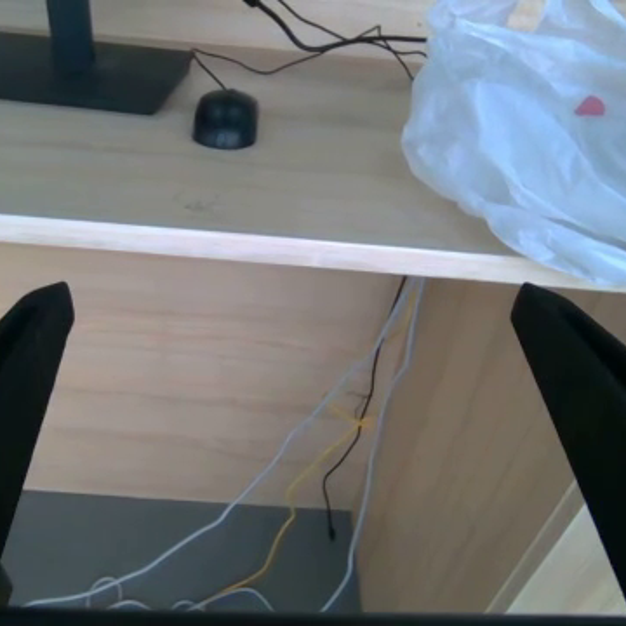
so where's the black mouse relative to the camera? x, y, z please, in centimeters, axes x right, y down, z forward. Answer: (-1.9, -15.8, 44.1)
